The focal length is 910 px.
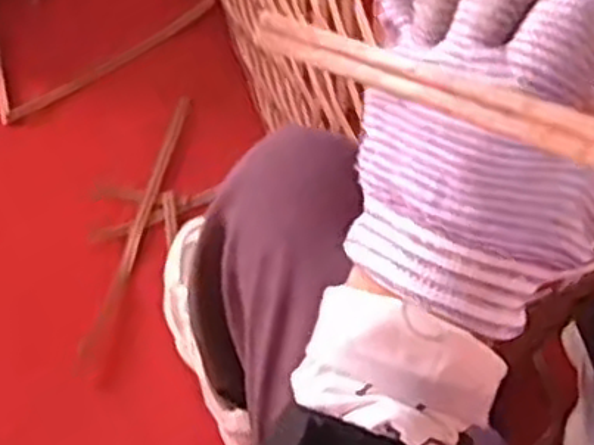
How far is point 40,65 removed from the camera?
0.98 metres

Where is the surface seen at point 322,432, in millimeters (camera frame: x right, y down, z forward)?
(7, 60, 264)

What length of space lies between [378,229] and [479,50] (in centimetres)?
6.5

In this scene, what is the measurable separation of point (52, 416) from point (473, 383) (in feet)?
2.11

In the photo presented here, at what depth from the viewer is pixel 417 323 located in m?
0.27

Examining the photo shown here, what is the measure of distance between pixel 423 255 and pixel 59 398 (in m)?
0.64

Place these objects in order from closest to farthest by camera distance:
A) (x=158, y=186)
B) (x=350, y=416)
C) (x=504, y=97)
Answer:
(x=504, y=97) → (x=350, y=416) → (x=158, y=186)

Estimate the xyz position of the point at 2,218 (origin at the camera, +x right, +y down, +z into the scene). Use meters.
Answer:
(-0.289, -0.004, 0.909)

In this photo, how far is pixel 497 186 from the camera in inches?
9.92

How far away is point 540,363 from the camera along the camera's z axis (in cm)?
84.6

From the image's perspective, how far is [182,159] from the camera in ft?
3.03

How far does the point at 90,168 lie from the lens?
92.3cm

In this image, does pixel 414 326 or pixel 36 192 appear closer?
pixel 414 326

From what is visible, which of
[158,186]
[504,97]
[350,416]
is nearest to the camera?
[504,97]

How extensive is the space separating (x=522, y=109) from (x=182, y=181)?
2.308ft

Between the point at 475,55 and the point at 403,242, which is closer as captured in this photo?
the point at 475,55

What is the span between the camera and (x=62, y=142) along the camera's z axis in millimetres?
939

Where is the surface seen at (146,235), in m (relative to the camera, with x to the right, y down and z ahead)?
(-0.147, 0.012, 0.899)

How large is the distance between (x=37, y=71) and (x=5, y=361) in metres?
0.31

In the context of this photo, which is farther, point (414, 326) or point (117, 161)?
point (117, 161)

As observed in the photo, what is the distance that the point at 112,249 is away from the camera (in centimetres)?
88.7

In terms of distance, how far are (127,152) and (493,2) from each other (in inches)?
28.22

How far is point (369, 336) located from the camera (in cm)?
26.9
